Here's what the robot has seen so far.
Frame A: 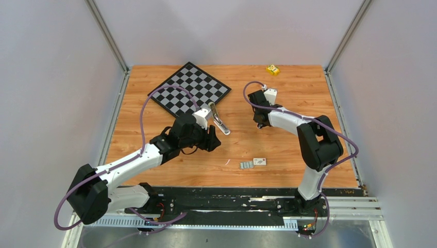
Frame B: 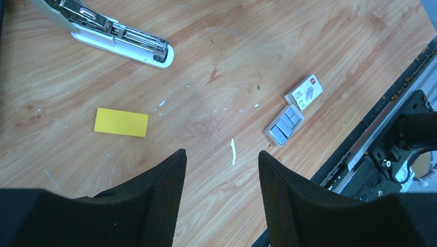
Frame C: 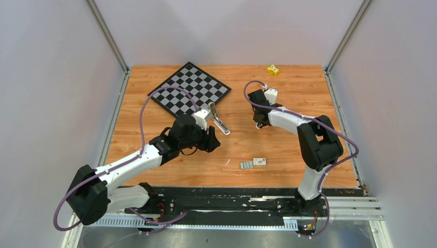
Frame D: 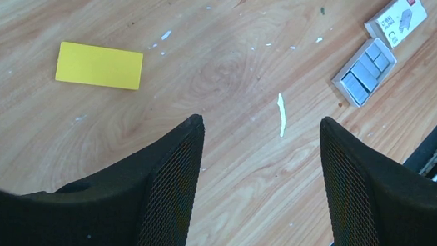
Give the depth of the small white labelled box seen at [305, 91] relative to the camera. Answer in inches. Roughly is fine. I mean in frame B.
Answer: 13 inches
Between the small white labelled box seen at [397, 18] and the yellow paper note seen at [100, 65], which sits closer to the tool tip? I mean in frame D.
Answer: the yellow paper note
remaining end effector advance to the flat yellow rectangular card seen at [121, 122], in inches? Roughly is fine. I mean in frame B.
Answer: 3 inches
